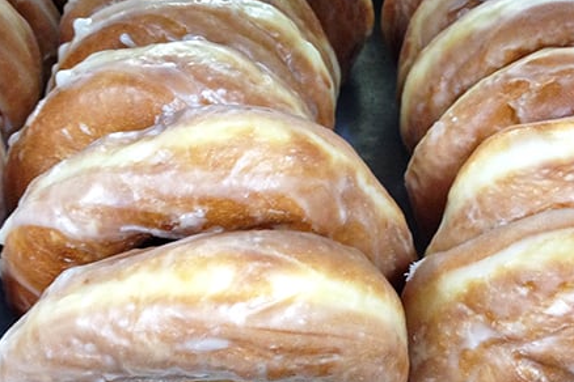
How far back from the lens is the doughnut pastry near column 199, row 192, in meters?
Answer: 0.329 m.
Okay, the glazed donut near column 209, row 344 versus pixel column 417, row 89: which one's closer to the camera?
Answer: The glazed donut near column 209, row 344.
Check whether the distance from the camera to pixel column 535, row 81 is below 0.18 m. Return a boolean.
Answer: False
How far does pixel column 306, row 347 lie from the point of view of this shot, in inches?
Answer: 12.3 in.
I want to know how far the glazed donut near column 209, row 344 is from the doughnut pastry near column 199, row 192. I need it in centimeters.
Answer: 3.8 cm.
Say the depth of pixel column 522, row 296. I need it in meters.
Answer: 0.329 m.
